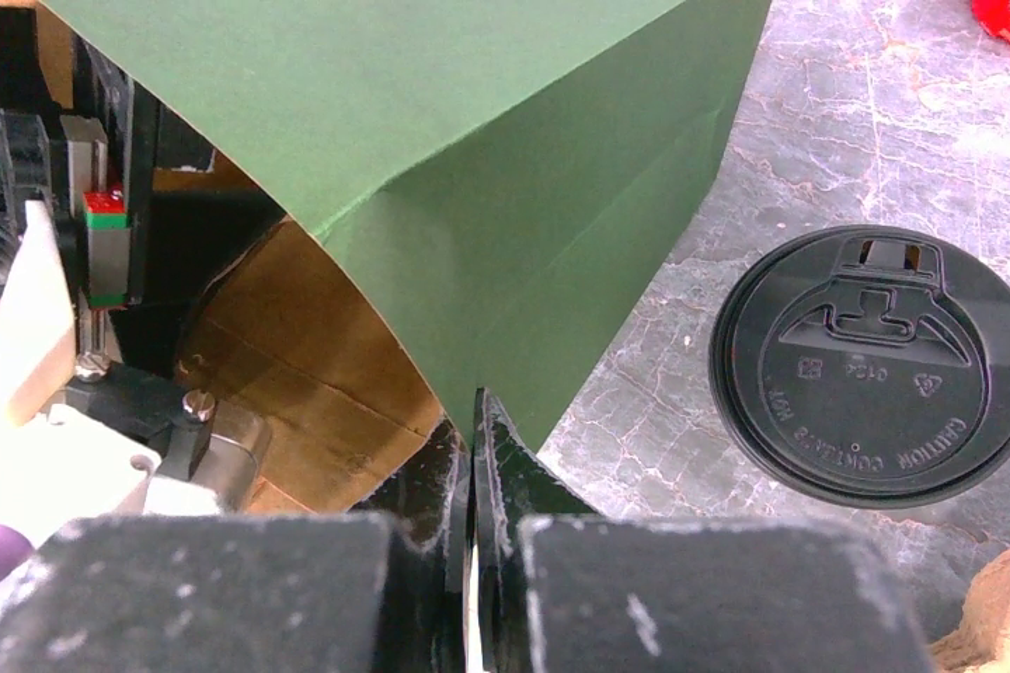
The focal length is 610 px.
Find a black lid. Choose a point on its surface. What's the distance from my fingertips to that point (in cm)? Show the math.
Where the fingertips would meet: pixel (474, 406), depth ~ 15.0 cm
Black lid: pixel (878, 358), depth ~ 18.1 cm
Forward = object depth - fingertip depth = 18.1 - 15.0 = 3.1 cm
Right of the fingertips ~ 12.1 cm
Down from the fingertips ~ -1.1 cm
Distance = sqrt(forward**2 + right**2 + down**2) = sqrt(3.1**2 + 12.1**2 + (-1.1)**2) = 12.5 cm
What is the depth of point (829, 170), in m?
0.302
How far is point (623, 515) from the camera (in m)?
0.309
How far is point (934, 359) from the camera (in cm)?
17.7
